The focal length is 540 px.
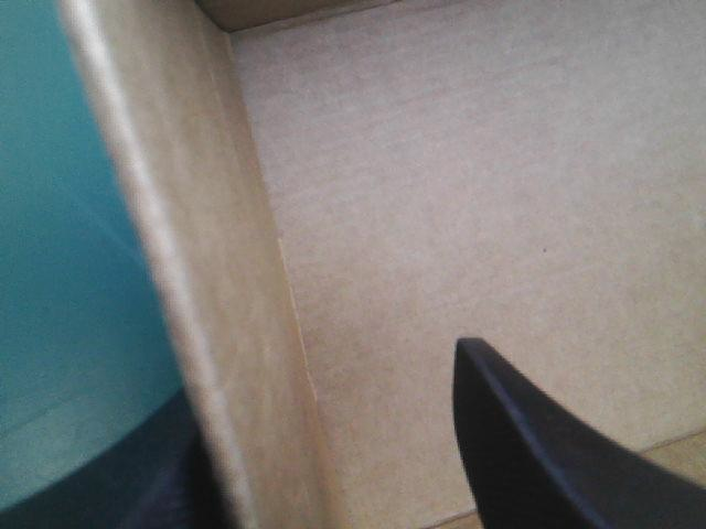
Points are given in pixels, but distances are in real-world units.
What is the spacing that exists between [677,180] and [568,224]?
4.6cm

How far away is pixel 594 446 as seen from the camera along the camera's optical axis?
0.249ft

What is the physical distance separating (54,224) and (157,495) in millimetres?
151

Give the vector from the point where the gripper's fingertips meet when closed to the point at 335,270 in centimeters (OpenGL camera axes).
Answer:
(-0.6, 2.0, -7.2)

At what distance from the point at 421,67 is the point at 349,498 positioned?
0.154 m

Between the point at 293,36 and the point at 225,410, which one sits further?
the point at 293,36

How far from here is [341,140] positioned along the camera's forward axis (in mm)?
193

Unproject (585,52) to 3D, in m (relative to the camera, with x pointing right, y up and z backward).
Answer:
(0.087, 0.069, -0.203)

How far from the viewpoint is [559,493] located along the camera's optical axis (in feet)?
0.215

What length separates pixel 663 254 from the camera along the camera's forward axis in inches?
8.06

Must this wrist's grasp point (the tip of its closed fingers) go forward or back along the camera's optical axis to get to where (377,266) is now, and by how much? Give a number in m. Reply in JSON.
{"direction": "forward", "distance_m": 0.074}

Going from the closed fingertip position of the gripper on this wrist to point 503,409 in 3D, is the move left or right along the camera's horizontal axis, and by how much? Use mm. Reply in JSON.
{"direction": "right", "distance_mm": 23}

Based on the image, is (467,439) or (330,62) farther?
(330,62)

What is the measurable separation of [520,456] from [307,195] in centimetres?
12.7

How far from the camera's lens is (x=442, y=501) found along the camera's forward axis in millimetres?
193

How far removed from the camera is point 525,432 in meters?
0.080

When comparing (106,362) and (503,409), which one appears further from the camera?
(106,362)

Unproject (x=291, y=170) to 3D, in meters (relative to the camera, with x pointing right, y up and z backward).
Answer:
(-0.020, 0.024, -0.191)

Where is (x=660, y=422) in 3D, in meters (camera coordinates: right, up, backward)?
(0.114, -0.068, -0.202)

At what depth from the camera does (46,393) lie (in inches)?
7.34

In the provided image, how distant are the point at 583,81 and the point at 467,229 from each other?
7.1 centimetres

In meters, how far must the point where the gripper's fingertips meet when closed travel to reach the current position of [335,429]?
0.079

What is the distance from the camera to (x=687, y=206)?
206 mm

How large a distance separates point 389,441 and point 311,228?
0.080 metres

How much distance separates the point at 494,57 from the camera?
200 mm
